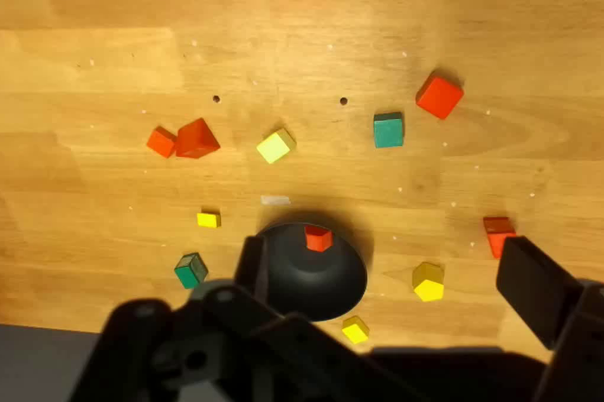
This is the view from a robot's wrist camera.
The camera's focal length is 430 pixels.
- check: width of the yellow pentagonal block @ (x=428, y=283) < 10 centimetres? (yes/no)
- Yes.
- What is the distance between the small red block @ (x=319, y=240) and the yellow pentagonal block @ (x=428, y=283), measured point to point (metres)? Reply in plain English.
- Measured point to point, the small red block @ (x=319, y=240) and the yellow pentagonal block @ (x=428, y=283) are 0.162 metres apart.
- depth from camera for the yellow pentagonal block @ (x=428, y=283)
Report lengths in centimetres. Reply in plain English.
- The yellow pentagonal block @ (x=428, y=283) is at a depth of 59.3 centimetres.
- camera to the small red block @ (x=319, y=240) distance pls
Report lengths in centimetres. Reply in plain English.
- From where the picture was taken, the small red block @ (x=319, y=240) is about 57.8 centimetres away.
